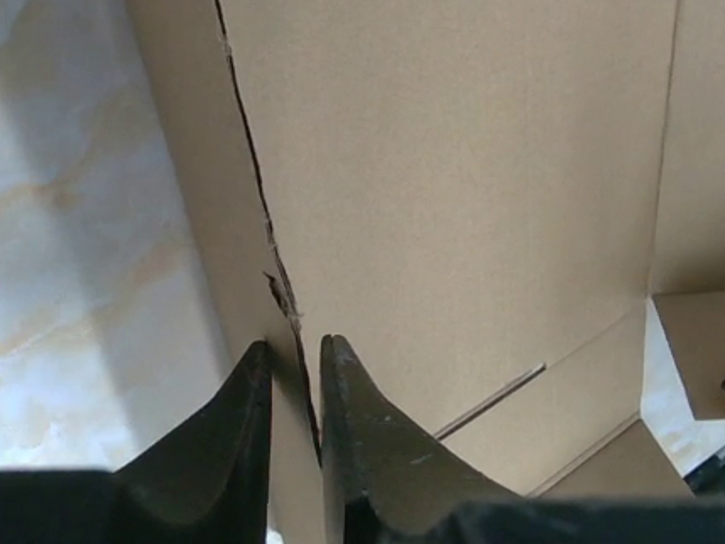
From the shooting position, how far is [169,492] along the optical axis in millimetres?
73

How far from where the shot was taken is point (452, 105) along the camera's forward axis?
0.188 m

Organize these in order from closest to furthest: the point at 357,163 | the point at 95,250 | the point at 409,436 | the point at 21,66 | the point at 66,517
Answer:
the point at 66,517
the point at 409,436
the point at 21,66
the point at 95,250
the point at 357,163

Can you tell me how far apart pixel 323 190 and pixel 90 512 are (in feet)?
0.477

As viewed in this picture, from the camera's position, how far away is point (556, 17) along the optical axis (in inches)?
7.62

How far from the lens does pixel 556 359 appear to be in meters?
0.263

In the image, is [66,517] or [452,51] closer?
[66,517]

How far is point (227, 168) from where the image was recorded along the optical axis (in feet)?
0.468

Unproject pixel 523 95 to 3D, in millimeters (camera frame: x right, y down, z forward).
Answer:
(43, -48, 200)

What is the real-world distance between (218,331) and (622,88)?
0.449ft

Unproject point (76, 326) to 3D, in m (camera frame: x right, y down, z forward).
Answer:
(-0.066, 0.013, 0.162)

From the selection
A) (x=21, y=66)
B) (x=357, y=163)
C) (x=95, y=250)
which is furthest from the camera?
(x=357, y=163)

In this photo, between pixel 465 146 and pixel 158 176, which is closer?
pixel 158 176

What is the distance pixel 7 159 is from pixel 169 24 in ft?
0.138

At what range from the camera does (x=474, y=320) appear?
0.754 ft

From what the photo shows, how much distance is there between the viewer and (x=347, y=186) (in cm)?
18.1

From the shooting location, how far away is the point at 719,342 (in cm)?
28.8

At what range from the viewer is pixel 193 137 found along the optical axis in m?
0.148

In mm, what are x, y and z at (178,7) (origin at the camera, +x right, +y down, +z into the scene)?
(-34, -49, 131)

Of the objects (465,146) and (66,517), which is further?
(465,146)

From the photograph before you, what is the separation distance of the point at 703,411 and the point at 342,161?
0.604 ft

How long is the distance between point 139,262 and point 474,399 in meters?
0.129

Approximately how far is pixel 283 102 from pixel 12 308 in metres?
0.074
